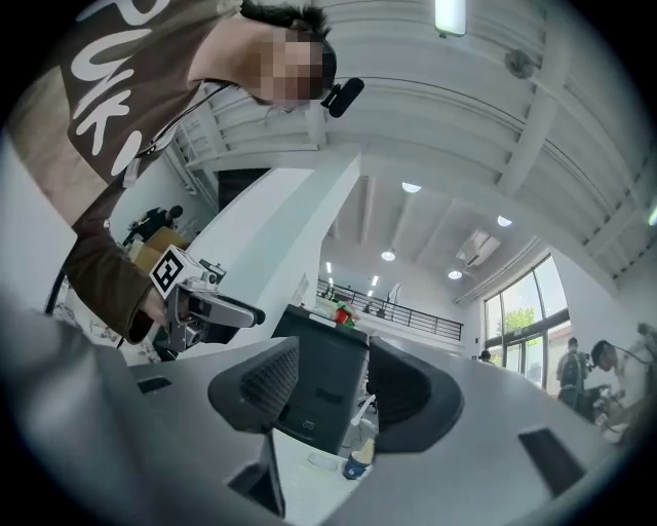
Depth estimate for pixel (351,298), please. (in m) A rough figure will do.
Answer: I'd estimate 7.33 metres.
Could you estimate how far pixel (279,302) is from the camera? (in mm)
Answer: 668 millimetres.
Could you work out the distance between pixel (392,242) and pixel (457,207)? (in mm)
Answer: Close to 3100 millimetres.
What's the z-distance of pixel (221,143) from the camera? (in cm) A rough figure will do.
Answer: That's 172 centimetres.
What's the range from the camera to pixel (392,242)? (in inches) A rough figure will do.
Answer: 266 inches from the camera.
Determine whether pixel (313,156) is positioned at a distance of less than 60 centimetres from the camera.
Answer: Nope.
